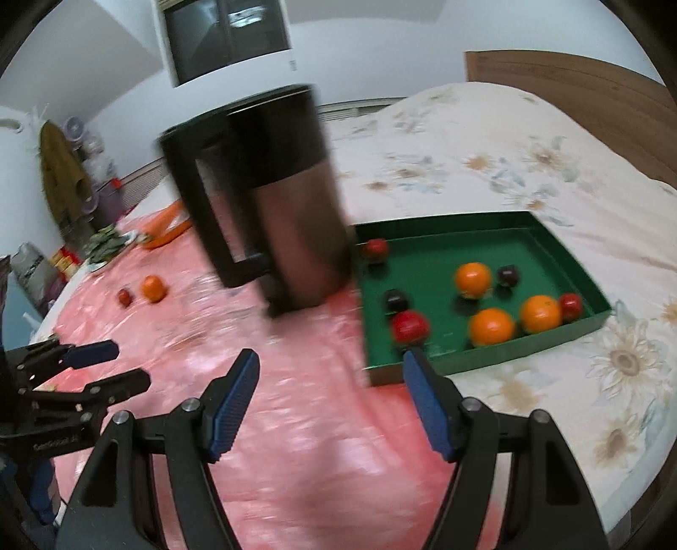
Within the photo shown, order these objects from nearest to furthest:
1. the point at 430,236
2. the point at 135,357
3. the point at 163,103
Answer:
the point at 135,357
the point at 430,236
the point at 163,103

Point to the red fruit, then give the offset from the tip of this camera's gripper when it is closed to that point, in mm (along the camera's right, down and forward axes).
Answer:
[124,297], offset (-363, -13, 219)

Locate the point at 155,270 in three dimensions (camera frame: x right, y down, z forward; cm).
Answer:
(-33.7, -2.6, 41.4)

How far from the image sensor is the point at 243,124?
0.17 m

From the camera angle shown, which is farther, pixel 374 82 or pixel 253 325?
pixel 374 82

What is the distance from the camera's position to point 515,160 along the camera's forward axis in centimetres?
46.0

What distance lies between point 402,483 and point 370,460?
0.03 meters

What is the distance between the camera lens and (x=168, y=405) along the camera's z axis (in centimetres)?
20.0

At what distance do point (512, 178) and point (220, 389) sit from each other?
0.63 meters

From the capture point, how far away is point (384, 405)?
187 mm

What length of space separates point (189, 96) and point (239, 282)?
2.09m

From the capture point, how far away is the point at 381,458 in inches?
5.73

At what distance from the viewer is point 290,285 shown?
0.928 feet

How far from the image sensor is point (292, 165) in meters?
0.21

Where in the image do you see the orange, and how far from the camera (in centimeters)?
(152,288), 34.0 centimeters

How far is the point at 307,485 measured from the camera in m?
0.14

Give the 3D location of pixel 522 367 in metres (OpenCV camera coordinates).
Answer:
(0.177, 0.078, 0.184)

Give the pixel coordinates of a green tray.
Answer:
(562, 250)

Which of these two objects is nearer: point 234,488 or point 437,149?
point 234,488

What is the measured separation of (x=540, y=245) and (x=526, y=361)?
22.1cm
